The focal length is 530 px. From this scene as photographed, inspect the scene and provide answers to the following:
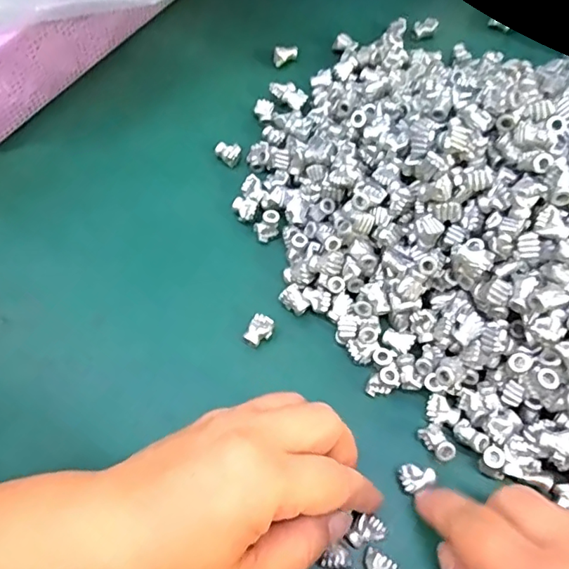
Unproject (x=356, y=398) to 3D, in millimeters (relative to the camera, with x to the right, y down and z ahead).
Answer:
(38, 60, 279)

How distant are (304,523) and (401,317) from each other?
0.394 ft

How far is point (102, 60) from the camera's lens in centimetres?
39.6

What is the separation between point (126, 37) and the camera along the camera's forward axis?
40.5 centimetres

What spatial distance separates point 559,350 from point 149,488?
7.48 inches

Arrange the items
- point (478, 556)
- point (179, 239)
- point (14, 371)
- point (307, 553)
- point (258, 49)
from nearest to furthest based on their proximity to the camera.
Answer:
point (478, 556)
point (307, 553)
point (14, 371)
point (179, 239)
point (258, 49)

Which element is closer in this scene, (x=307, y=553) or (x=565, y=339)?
(x=307, y=553)

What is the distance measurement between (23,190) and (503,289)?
0.966 ft

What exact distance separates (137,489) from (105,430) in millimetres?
82

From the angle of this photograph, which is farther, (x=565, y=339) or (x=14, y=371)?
(x=14, y=371)

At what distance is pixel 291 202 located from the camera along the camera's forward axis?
314mm

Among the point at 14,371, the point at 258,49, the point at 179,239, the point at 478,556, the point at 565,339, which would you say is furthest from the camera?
the point at 258,49

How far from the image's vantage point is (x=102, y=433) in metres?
0.275

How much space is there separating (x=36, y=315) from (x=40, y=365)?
0.100 feet

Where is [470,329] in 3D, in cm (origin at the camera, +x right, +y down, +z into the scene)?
(9.4, 2.2, 26.7)

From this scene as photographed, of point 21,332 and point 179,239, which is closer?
point 21,332

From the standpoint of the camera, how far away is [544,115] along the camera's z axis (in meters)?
0.273

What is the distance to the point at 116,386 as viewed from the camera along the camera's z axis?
0.285 metres

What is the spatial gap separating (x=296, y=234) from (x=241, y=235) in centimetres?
4.0

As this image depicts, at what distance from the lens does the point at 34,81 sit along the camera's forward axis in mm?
347

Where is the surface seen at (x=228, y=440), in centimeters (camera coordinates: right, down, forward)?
(-2.2, 6.1, 20.6)

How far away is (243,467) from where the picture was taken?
19.6 centimetres

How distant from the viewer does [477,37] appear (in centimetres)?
39.7
